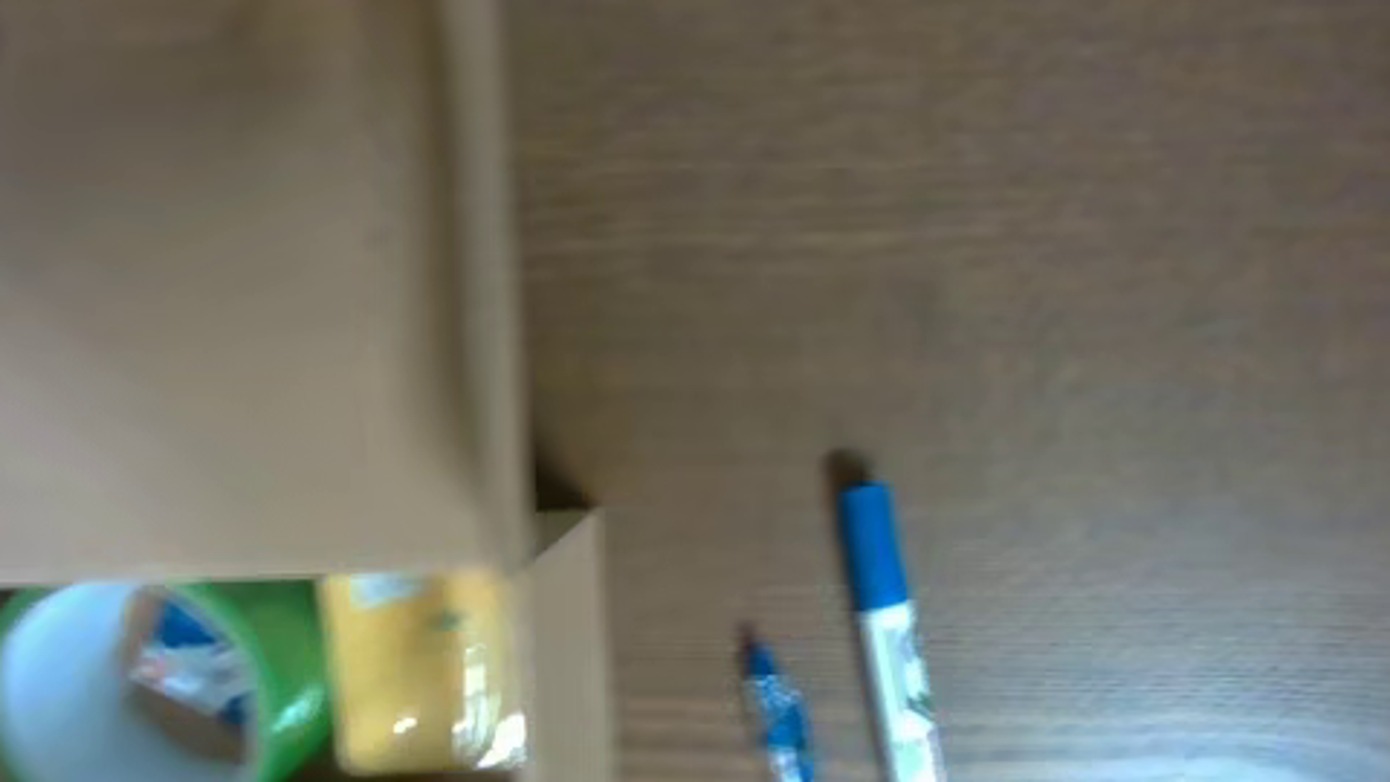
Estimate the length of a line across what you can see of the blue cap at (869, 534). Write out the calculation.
Actual size ≈ 3.8 cm
Edge pixels: (861, 485), (882, 607)
Size in pixels = sqrt((882 - 861)^2 + (607 - 485)^2) = 124 px
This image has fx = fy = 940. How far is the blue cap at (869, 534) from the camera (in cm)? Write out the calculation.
Distance from the camera = focal length * actual size / size in pixels = 940 * 3.8 / 124 = 28.8 cm
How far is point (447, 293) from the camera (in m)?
0.20
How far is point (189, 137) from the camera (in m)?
0.20
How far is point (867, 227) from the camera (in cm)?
28.8
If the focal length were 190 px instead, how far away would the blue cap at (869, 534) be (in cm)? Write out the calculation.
Distance from the camera = focal length * actual size / size in pixels = 190 * 3.8 / 124 = 5.8 cm
